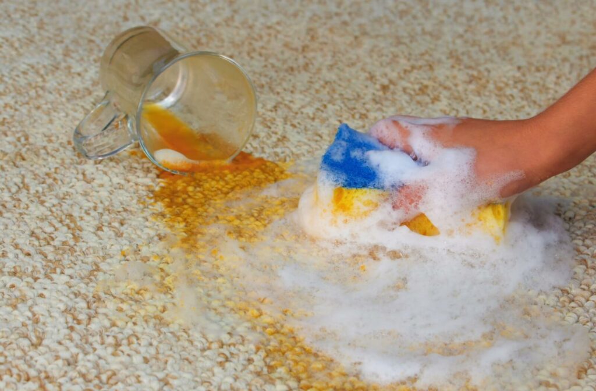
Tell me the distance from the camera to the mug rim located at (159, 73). 70.8 centimetres
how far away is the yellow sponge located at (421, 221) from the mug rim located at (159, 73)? 18.9 centimetres
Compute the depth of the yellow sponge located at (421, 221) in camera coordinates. 69.5 centimetres
